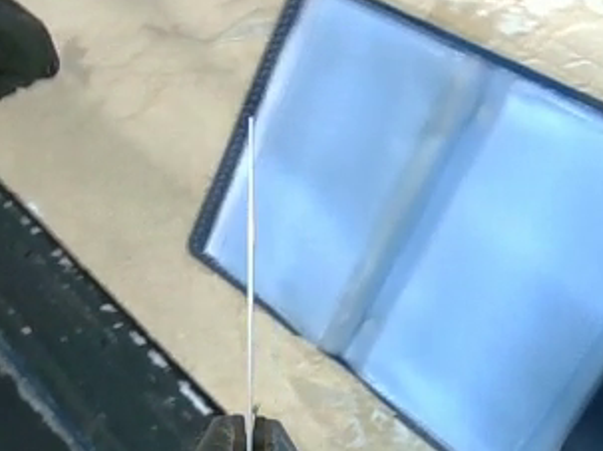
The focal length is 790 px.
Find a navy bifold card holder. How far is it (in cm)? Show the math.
Position in the image: (524, 259)
Edges: (419, 431), (575, 92)
Size in the image = sqrt((575 - 419)^2 + (431 - 92)^2) = 373 px
Actual size ≈ 9.9 cm
Distance from the camera = focal length * actual size / size in the image = 790 * 9.9 / 373 = 21.0 cm
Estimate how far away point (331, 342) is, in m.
0.245
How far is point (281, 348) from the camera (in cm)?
27.1
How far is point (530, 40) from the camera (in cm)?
20.7
